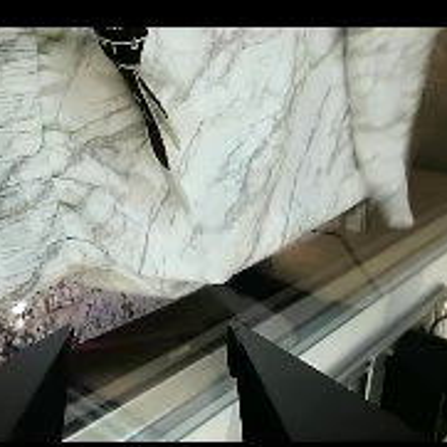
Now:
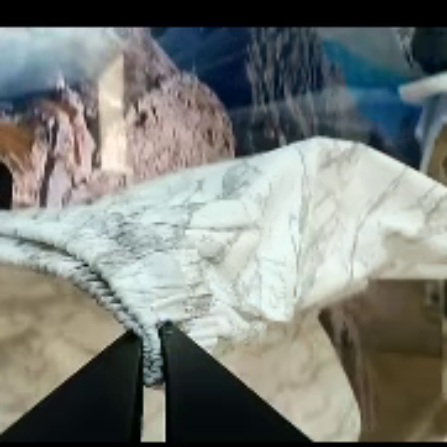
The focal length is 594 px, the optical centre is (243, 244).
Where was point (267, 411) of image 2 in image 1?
on the gripper
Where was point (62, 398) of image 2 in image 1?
on the gripper
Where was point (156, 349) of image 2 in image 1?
moved
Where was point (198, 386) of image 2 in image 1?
on the gripper
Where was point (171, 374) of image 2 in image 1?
on the gripper
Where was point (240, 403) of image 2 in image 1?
on the gripper
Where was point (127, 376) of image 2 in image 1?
on the gripper
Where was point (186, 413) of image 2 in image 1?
on the gripper
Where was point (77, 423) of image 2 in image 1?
on the gripper
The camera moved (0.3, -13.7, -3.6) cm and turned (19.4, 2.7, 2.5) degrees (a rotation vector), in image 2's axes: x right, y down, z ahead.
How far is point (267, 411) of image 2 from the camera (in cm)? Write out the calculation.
In image 1: it moves with the camera, so can't triangulate
Estimated depth ≈ 11.0 cm
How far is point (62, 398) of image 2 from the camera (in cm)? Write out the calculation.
In image 1: it moves with the camera, so can't triangulate
Estimated depth ≈ 11.3 cm
